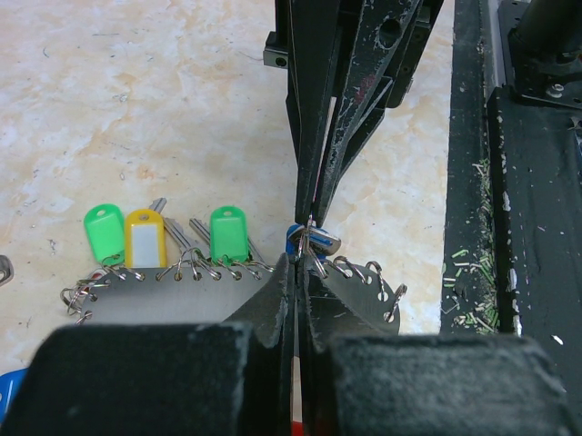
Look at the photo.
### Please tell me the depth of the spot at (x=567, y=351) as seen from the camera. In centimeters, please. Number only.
19.3

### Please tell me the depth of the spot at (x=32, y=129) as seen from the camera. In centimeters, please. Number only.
26.0

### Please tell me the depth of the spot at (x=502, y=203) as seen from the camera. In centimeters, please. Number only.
25.6

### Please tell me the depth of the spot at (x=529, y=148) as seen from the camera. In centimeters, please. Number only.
28.5

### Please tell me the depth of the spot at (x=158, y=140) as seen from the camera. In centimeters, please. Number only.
26.4

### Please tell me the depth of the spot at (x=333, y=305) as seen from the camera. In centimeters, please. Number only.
9.2

